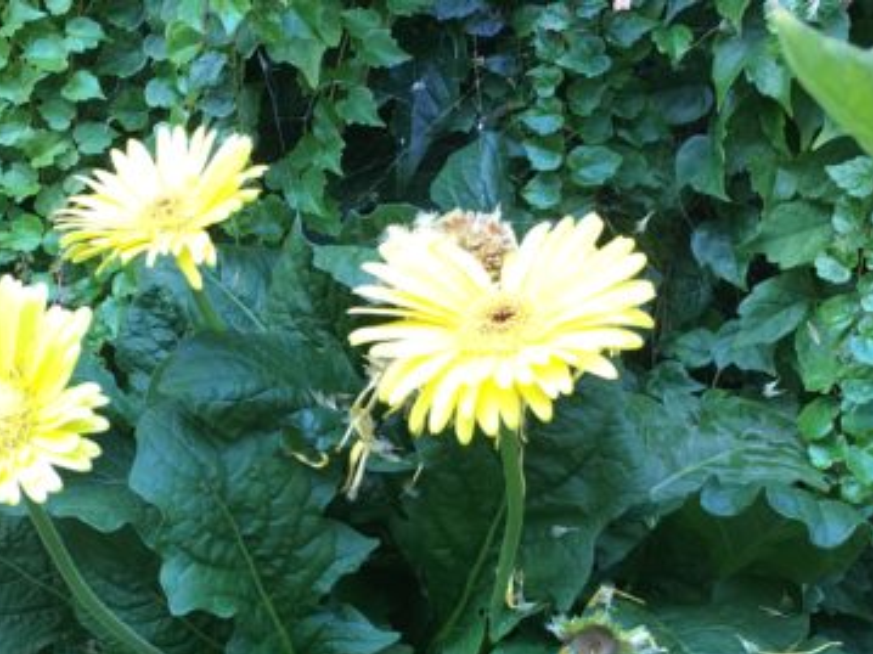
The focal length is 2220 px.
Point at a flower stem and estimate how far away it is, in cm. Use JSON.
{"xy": [509, 526], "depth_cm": 76.1}
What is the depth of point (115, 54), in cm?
93.7
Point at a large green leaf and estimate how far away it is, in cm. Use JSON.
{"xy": [606, 492], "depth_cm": 83.1}
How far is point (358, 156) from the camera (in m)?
0.984
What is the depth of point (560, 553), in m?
0.825
